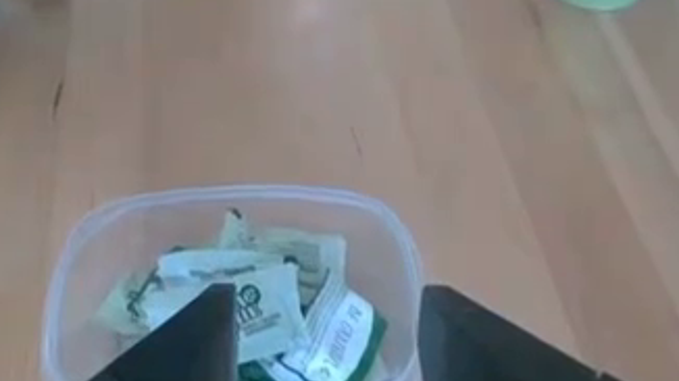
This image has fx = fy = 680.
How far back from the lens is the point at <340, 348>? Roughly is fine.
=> 27 cm
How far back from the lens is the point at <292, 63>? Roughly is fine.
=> 40 cm
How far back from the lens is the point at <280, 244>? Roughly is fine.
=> 29 cm
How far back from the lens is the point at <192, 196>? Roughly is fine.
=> 29 cm
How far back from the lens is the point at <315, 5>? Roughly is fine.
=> 43 cm
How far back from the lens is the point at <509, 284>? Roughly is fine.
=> 32 cm
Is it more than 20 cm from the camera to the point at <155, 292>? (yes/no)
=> yes
